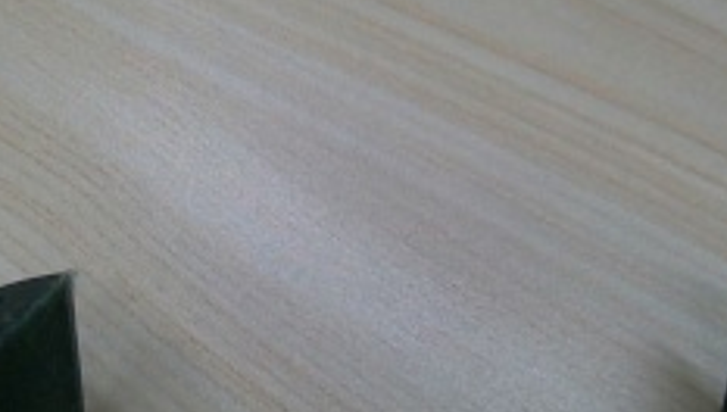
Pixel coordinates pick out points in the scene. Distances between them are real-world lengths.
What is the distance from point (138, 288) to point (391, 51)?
65mm

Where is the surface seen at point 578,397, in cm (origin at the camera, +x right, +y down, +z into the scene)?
(3.2, 2.8, 10.0)

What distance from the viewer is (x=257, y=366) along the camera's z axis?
10.0 cm

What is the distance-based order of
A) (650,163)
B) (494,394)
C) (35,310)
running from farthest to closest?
(650,163), (494,394), (35,310)

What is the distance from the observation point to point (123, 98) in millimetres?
125

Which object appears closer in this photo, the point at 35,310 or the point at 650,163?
the point at 35,310

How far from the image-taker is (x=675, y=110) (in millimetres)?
128

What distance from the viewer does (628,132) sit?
125 mm

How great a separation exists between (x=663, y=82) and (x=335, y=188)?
0.066 meters

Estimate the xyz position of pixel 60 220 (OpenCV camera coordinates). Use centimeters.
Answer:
(-5.1, 0.2, 11.1)

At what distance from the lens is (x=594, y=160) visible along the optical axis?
4.78 inches

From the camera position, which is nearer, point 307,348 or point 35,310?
point 35,310

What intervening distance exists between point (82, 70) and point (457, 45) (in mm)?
72

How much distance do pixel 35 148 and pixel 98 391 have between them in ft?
0.155

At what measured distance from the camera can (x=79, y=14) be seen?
135 mm

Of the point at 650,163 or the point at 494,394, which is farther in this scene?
the point at 650,163

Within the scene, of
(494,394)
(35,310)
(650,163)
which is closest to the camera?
(35,310)

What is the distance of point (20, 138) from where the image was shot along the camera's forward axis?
119 millimetres

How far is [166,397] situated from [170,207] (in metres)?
0.033

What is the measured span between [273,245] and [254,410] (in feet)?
0.089

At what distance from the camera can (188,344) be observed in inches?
3.98

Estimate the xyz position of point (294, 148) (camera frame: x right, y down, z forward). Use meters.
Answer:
(-0.012, -0.010, 0.120)

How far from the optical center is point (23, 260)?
4.22 inches
